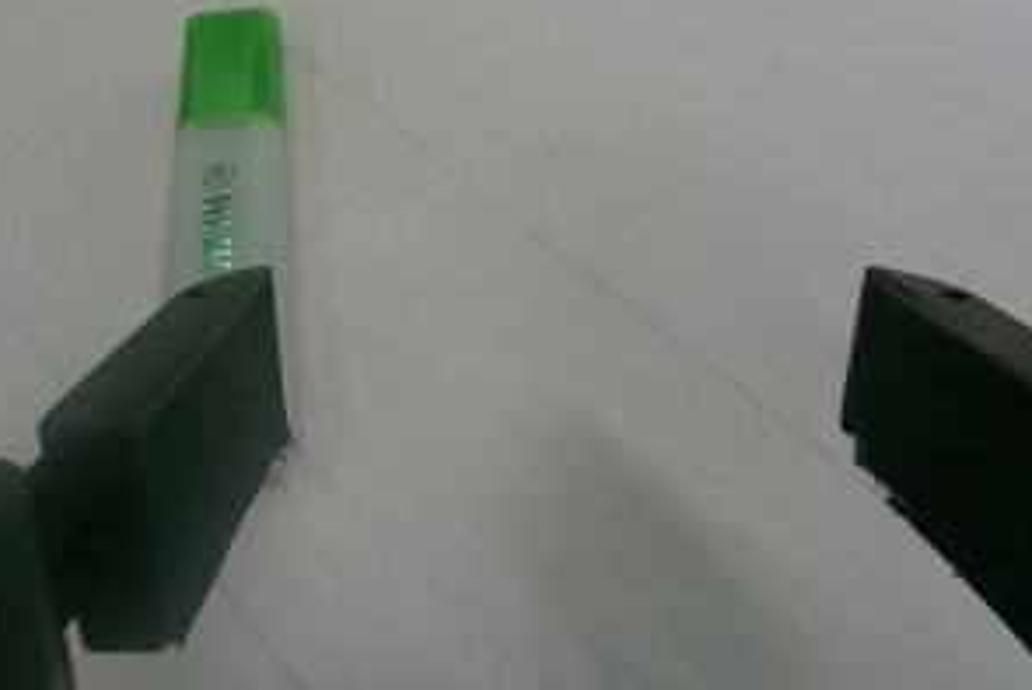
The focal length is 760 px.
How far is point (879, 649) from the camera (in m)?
0.13
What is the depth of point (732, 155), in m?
0.19
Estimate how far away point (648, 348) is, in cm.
16.0
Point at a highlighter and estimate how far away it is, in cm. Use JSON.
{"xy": [222, 148], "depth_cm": 16.8}
